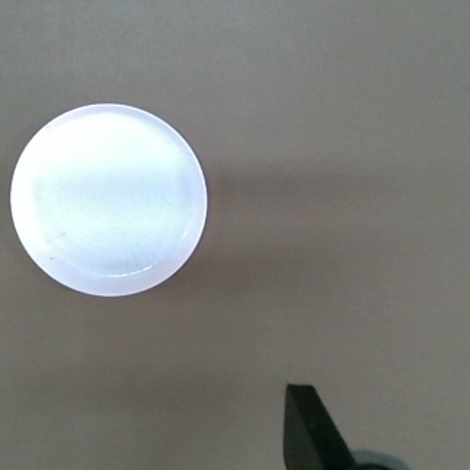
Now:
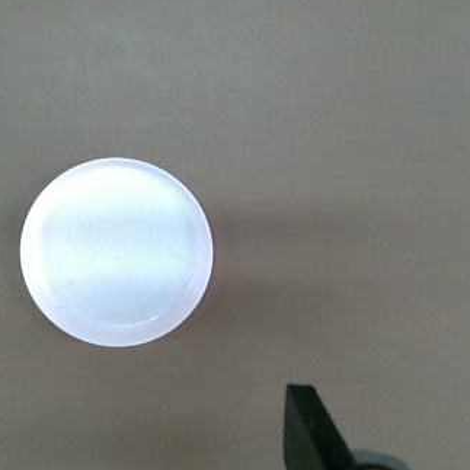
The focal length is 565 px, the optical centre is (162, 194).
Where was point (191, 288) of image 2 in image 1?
[185, 237]
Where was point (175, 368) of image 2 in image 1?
[171, 317]
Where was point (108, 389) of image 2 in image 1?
[104, 338]
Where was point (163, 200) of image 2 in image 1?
[156, 146]
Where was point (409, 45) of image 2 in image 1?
out of view
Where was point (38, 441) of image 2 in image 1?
[36, 390]
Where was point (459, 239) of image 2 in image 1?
[462, 183]
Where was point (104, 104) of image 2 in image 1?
[92, 47]
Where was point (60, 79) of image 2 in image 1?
[46, 22]
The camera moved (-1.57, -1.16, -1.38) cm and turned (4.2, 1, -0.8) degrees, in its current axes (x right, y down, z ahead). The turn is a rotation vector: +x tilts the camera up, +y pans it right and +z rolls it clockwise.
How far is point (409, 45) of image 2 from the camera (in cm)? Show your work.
Same point in image 1: out of view, so can't triangulate
Estimated depth ≈ 53.5 cm
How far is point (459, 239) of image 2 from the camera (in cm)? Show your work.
Same point in image 1: (462, 183)
Lens distortion: small
Without the rotation = (462, 183) rotated by (-4.2, -1, 0.8) degrees = (450, 228)
Disparity in y = 228 - 239 = -11 px
Pixels from centre = 228 - 194 = 34 px
Depth = (focal length × move down - pixels from centre × move ahead) / disparity = (565 × (-1.16) - 34 × (-1.38)) / (-11) = (-655.4 - (-46.92)) / (-11) = -608.48 / (-11) = 55.3 cm
